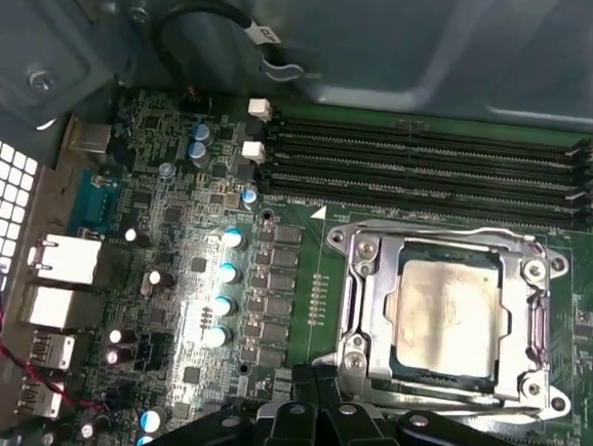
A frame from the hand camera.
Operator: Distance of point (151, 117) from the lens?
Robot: About 19.5 cm.
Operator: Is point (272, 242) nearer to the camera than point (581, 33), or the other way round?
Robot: Point (581, 33).
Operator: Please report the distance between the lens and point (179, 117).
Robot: About 19.5 cm.
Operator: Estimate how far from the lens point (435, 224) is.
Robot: About 17.9 cm.
